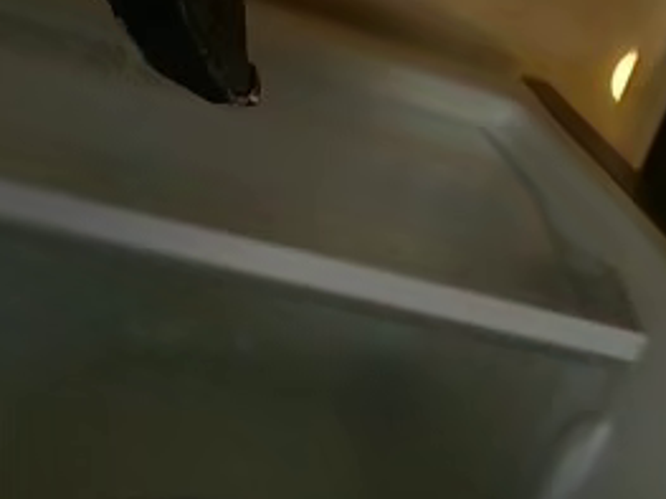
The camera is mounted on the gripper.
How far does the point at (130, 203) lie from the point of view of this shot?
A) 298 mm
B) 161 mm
A

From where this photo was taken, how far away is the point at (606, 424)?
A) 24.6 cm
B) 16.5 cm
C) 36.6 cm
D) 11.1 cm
C

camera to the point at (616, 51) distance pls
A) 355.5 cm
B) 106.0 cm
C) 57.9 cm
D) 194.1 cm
C

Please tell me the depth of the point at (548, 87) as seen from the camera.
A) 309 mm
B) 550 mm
B

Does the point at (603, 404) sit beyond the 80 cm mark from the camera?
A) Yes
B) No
B

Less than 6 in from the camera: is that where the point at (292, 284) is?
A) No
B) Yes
A

